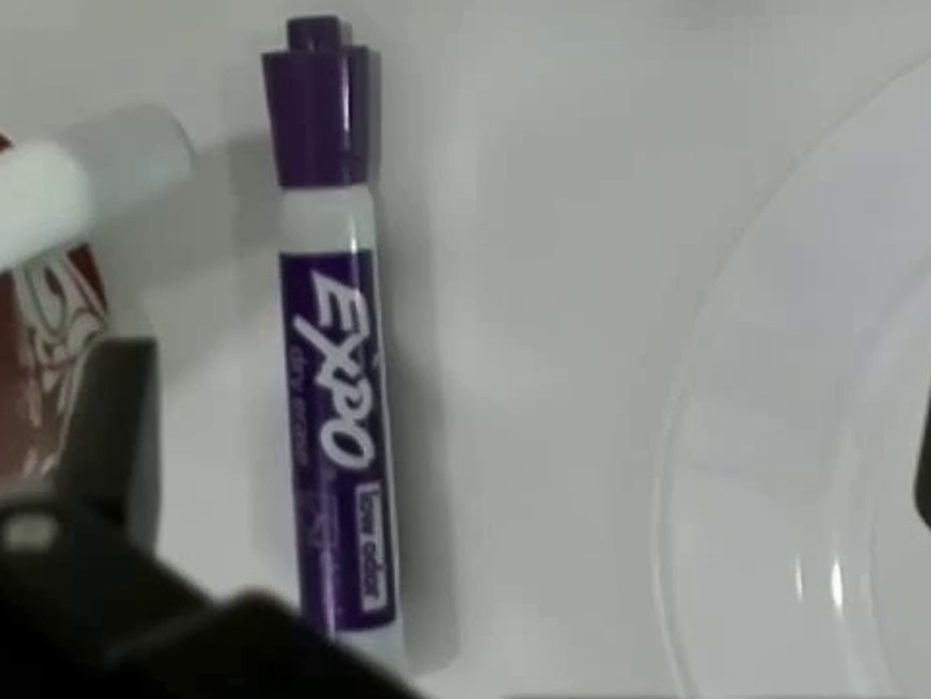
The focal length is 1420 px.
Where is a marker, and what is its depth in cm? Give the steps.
Location: (335, 364)
Edge pixels: (280, 342), (383, 338)
Size in pixels = √((383 − 280)² + (342 − 338)²) = 103 px
Real size ≈ 1.7 cm
Distance = focal length × real size / size in pixels = 1420 × 1.7 / 103 = 23.4 cm
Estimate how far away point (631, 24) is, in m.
0.241
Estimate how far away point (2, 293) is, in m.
0.210
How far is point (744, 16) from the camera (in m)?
0.238
